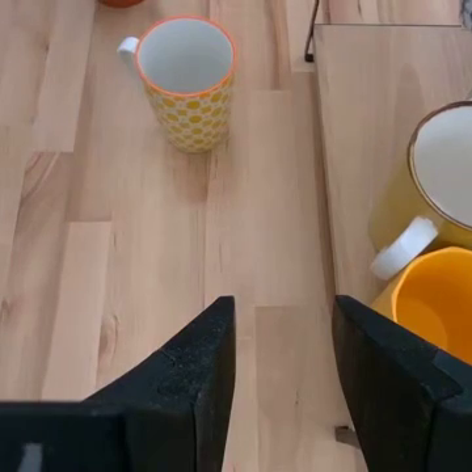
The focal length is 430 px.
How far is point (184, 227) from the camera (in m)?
0.42
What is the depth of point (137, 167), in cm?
43.7
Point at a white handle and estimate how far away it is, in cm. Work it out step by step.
Position in the image: (401, 251)
Edges: (376, 275), (432, 221)
Apparent size = √((432 − 376)² + (275 − 221)²) = 78 px
True size ≈ 4.9 cm
Distance = focal length × true size / apparent size = 430 × 4.9 / 78 = 27.0 cm
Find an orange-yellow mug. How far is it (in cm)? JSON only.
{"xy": [454, 299], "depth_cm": 31.2}
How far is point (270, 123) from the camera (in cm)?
46.1
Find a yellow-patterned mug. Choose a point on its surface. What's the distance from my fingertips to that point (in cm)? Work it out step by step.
Where the fingertips would meet: pixel (289, 311), depth ≈ 10.9 cm
Yellow-patterned mug: pixel (182, 54), depth ≈ 39.0 cm
Ahead = object depth − fingertip depth = 39.0 − 10.9 = 28.1 cm
Right of the fingertips ≈ -7.1 cm
Down from the fingertips ≈ -18.9 cm
Distance = √(ahead² + right² + down²) = √(28.1² + (-7.1)² + (-18.9)²) = 34.6 cm
